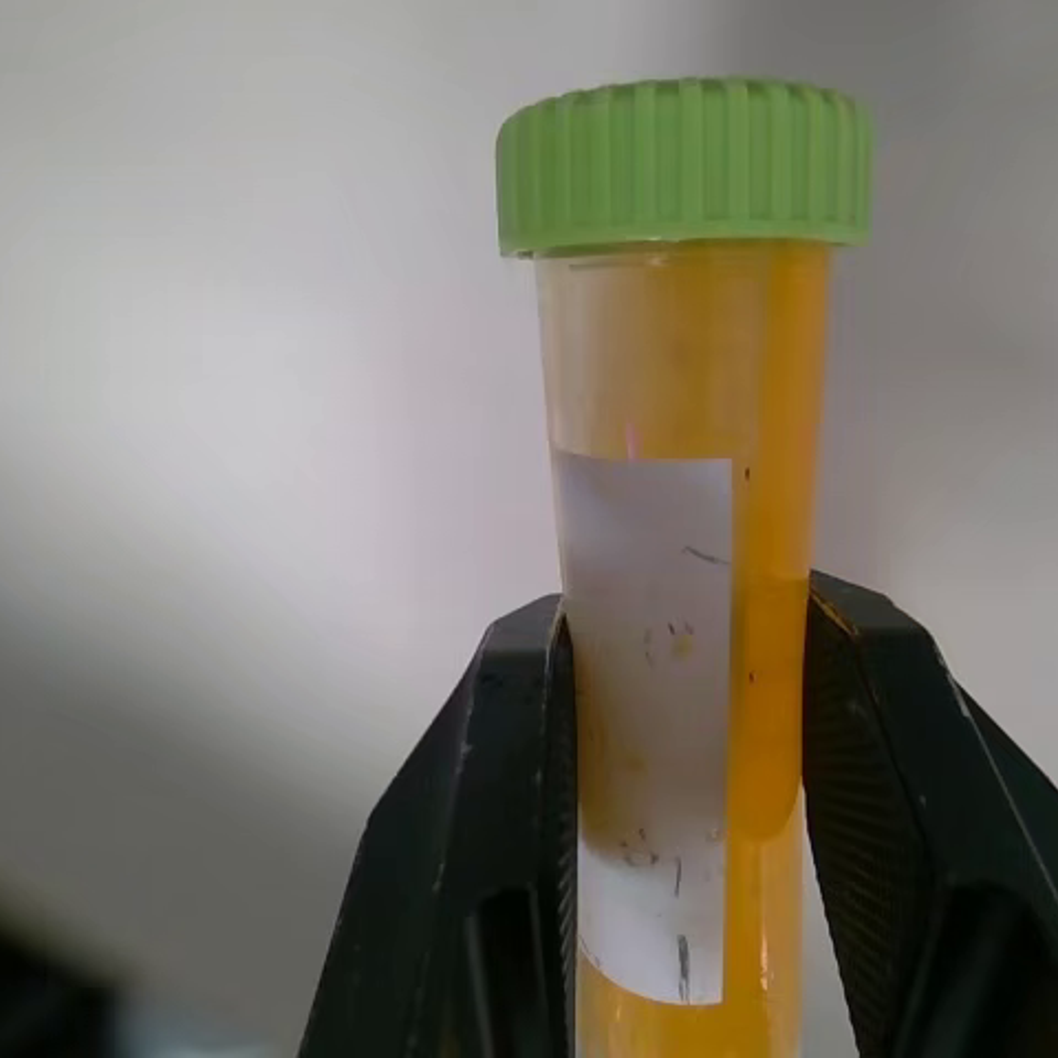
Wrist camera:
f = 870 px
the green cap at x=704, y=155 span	3.1 cm.
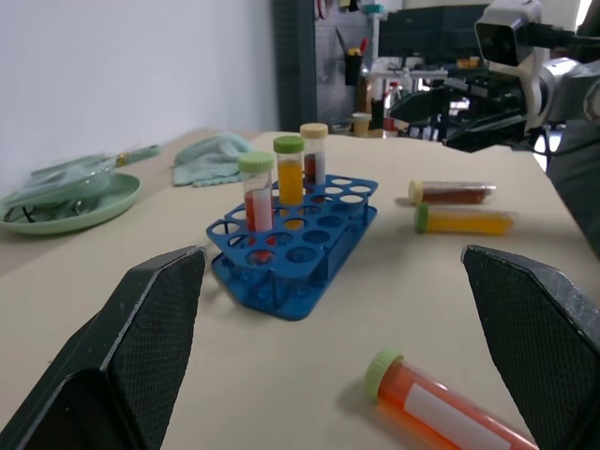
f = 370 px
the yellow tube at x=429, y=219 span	11.2 cm.
